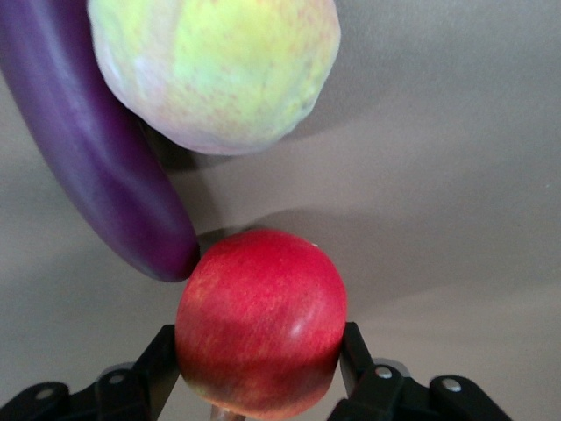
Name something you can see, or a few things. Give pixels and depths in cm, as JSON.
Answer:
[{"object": "round red fruit", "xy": [261, 320], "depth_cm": 12.0}]

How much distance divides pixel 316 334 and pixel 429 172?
10.2 cm

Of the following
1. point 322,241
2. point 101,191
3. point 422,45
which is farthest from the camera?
point 322,241

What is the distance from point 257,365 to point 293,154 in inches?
3.80

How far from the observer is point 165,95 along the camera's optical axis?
0.091 metres

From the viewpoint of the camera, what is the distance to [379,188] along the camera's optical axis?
17.4cm

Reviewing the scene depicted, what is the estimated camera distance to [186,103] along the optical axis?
0.301ft

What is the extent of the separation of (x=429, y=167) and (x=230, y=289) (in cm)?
11.7

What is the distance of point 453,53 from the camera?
6.06 inches

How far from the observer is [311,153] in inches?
6.58

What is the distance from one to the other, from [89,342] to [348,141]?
0.188 metres

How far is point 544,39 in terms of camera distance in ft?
0.503

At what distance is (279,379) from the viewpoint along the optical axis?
119 millimetres

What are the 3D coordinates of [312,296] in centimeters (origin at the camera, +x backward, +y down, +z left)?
(-12.7, 3.2, -1.1)

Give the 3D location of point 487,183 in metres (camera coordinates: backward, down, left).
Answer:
(-0.176, -0.015, -0.107)

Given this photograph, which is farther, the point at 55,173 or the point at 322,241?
the point at 322,241

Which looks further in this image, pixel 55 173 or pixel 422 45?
pixel 422 45

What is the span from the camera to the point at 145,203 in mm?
133
